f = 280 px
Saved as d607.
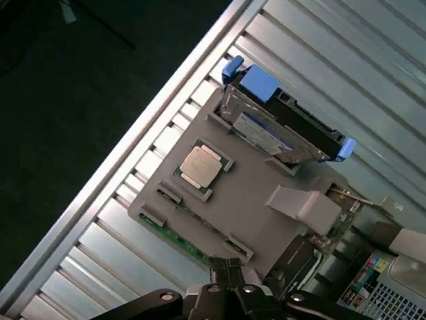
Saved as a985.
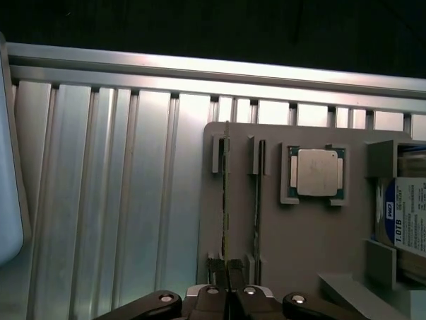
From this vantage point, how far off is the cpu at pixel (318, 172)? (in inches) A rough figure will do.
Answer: Its depth is about 10 inches.
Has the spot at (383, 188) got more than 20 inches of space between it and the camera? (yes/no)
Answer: no
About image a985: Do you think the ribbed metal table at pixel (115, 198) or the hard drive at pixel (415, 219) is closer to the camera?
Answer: The hard drive is closest.
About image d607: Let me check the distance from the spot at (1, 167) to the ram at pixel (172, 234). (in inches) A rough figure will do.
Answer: About 47 inches.
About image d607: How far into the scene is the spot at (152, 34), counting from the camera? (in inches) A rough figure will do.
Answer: Approximately 48 inches.
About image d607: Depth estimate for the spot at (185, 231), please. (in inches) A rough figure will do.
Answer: Around 14 inches.
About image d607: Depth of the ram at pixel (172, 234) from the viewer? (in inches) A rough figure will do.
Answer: 14 inches from the camera.
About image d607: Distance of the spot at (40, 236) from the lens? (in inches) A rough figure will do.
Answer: That's 46 inches.
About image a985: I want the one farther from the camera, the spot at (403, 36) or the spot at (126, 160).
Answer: The spot at (403, 36) is further away.
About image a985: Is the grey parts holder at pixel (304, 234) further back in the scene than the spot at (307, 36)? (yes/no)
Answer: no
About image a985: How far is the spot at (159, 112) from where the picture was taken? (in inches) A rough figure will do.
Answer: The camera is 11 inches from the spot at (159, 112).
